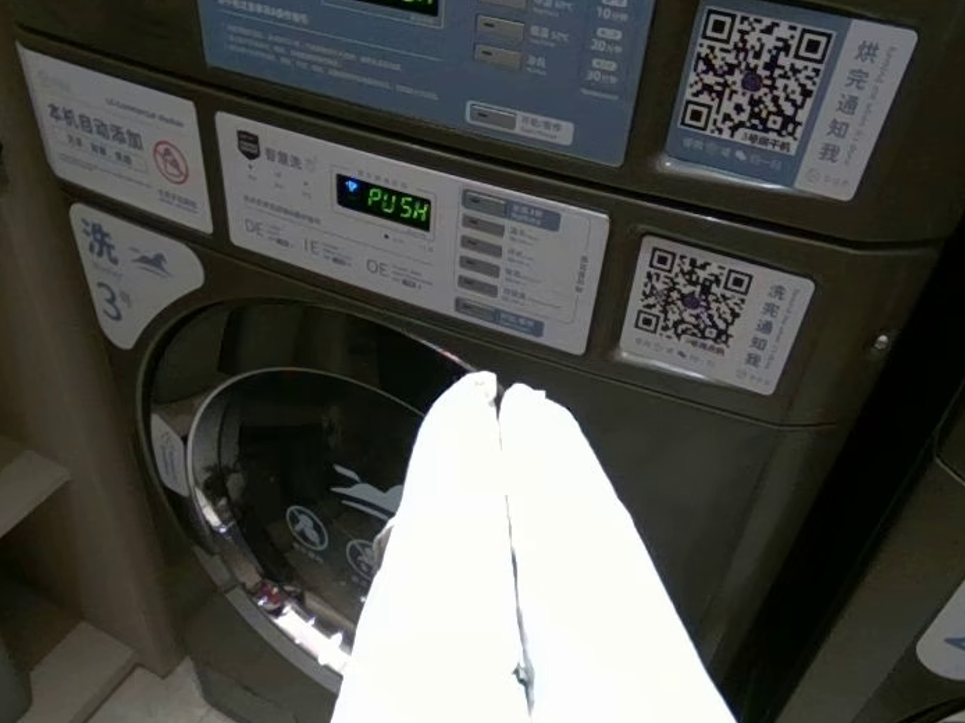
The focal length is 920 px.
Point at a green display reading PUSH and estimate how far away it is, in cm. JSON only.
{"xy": [396, 206], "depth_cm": 60.1}
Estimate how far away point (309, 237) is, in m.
0.656
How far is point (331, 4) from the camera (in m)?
0.528
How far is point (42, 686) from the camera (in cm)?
139.0
